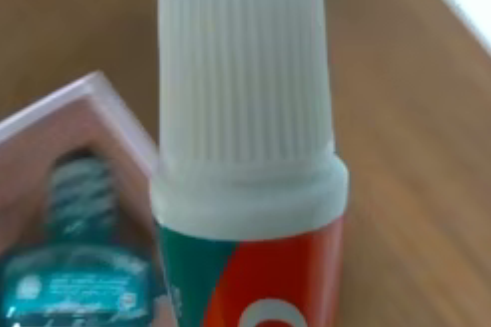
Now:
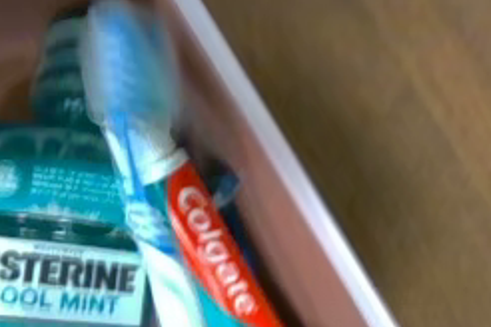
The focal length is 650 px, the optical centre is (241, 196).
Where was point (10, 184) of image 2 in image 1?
[34, 289]
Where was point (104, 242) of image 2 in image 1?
[109, 324]
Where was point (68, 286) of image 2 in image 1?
out of view
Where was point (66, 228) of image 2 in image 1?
[82, 316]
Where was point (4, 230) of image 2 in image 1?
[37, 323]
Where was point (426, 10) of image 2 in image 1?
[340, 119]
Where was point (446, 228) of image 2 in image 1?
[374, 286]
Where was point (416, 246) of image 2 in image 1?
[352, 303]
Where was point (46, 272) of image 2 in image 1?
out of view
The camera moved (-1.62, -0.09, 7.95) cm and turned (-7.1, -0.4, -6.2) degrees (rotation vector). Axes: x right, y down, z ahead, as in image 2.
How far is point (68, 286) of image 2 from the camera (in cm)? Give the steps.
Match in image 1: out of view, so can't triangulate
Depth ~ 20.5 cm
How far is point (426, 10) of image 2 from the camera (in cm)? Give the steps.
Match in image 1: (340, 119)
Lens distortion: small
Corrected for the turn = (340, 119) rotated by (7.1, 0.4, 6.2) degrees = (359, 47)
Shift in x = 359 - 426 = -67 px
Pixels from centre = 359 - 241 = 118 px
Depth = (focal length * move right - pixels from centre * move ahead) / shift = (650 * (-1.62) - 118 * 7.95) / (-67) = (-1053 - 938.1) / (-67) = -1991.1 / (-67) = 29.7 cm
